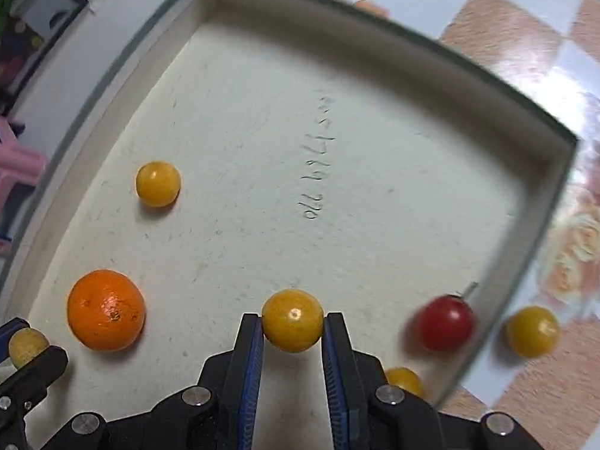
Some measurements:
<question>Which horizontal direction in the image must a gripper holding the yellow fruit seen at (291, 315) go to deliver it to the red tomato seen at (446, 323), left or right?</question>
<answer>right</answer>
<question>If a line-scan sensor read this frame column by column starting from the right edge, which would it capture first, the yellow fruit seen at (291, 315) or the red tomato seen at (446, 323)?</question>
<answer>the red tomato</answer>
